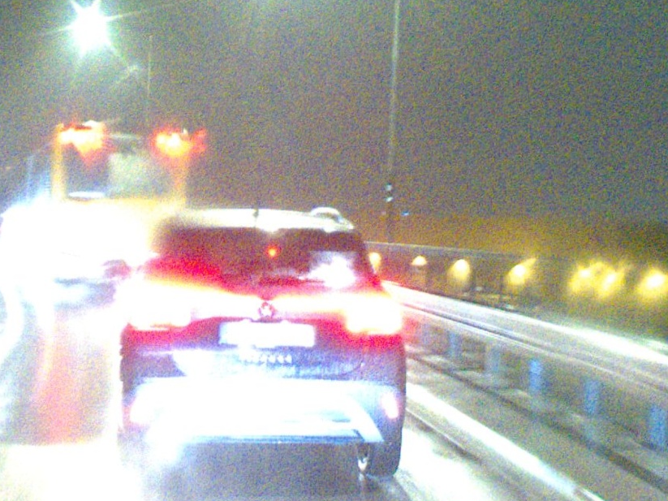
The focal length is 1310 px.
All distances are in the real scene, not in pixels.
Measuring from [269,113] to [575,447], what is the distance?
10.6ft

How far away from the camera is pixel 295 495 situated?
6.89m

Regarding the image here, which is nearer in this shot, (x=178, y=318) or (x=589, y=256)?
(x=178, y=318)

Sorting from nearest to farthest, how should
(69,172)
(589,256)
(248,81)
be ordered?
(248,81) → (589,256) → (69,172)

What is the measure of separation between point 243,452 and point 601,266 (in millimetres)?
11071

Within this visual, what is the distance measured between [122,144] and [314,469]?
17018 millimetres

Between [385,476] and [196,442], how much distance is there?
40.6 inches

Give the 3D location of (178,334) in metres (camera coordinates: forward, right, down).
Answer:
(6.78, -0.81, 0.41)

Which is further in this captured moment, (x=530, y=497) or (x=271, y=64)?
(x=530, y=497)

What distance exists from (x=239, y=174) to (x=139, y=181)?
55.0 ft

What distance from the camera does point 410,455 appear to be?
6874mm

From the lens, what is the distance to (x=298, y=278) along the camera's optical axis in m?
6.84

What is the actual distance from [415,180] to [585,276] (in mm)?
11273

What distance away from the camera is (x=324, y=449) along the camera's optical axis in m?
6.81

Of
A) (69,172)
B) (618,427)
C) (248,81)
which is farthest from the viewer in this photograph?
(69,172)

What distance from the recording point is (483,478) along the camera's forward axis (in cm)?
747

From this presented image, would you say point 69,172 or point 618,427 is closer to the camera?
point 618,427

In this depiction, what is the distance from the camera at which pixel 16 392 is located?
442 inches

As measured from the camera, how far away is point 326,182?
703 centimetres

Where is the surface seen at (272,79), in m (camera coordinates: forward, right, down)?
(6.80, -0.32, -0.85)

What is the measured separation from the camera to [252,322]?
681cm

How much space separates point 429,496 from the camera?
22.8 ft

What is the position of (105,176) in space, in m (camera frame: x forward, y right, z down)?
(23.08, -4.07, -1.25)
